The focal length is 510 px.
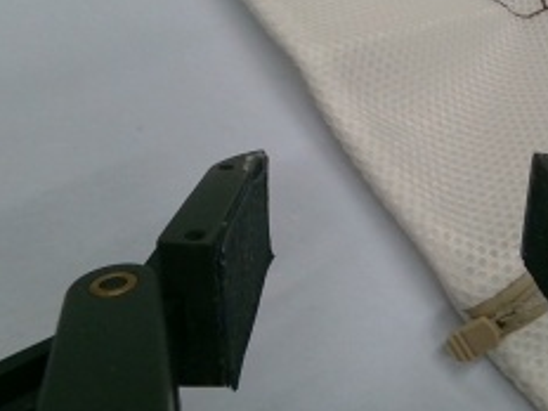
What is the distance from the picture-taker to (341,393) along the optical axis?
0.158 m

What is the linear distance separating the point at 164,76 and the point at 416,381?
139 mm

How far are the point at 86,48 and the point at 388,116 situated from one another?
0.385 ft

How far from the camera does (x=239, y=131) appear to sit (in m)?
0.191

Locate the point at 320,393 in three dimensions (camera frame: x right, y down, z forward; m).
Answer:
(0.014, 0.057, 0.157)

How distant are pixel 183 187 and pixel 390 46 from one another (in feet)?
0.381

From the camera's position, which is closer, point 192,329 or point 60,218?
point 192,329

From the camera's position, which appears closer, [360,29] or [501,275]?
[501,275]

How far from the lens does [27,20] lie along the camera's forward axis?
19.7cm

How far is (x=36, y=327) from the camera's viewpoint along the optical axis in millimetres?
155

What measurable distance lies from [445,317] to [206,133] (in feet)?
0.349

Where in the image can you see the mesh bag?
[461, 79]

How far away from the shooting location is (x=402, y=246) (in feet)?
0.597

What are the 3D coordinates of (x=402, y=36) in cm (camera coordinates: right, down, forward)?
(6.0, -7.8, 22.8)

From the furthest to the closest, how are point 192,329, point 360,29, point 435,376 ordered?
point 360,29, point 435,376, point 192,329

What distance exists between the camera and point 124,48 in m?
0.198

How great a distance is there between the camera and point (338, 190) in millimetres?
188

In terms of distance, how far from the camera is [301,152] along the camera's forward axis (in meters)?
0.192
